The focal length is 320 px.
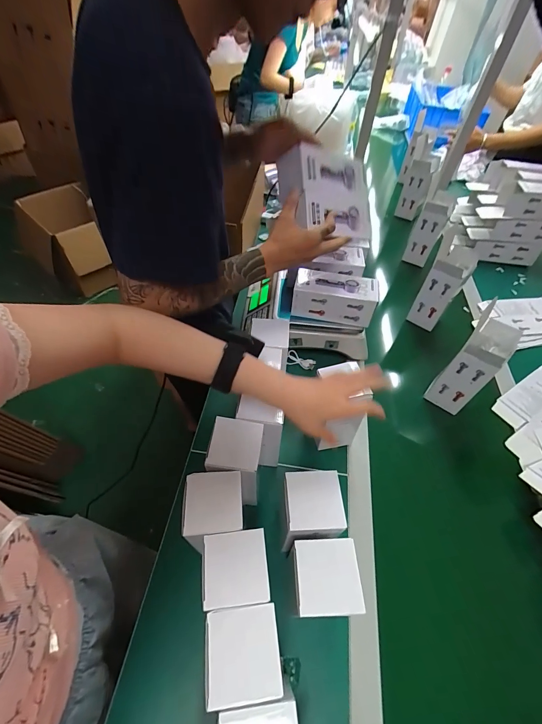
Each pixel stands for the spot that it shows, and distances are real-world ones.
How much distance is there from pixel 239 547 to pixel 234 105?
2.132 metres

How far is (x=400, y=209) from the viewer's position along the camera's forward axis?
1.188 m

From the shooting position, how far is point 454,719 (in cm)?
49.0

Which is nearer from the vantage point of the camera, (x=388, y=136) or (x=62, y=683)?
(x=62, y=683)

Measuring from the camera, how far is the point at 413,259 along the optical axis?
1.008 metres

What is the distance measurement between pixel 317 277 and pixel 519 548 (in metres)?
0.640

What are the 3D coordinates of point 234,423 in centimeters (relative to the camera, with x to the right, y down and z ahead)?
(-5.3, 8.8, 45.1)

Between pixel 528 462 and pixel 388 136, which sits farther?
pixel 388 136

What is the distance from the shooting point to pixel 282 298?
2.342ft

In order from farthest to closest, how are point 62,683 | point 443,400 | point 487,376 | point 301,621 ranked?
1. point 443,400
2. point 487,376
3. point 301,621
4. point 62,683

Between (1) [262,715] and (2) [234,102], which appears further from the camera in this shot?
(2) [234,102]

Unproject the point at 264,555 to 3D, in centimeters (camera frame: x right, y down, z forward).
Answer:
(-0.8, 21.8, 35.5)

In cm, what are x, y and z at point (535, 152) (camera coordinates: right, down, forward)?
(97.3, -76.9, 119.6)

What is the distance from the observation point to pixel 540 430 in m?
0.654

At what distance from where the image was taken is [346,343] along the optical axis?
2.286 ft

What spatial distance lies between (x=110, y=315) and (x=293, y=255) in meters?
0.323

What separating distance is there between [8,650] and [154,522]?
103.7 cm

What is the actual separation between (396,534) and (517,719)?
0.291 m

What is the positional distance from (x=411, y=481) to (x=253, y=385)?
1.766 feet

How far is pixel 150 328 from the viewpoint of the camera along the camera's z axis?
0.342 metres

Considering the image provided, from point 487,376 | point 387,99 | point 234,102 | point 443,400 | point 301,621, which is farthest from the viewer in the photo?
point 387,99

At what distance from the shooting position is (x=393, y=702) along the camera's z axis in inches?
20.87

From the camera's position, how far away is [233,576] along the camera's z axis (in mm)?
344
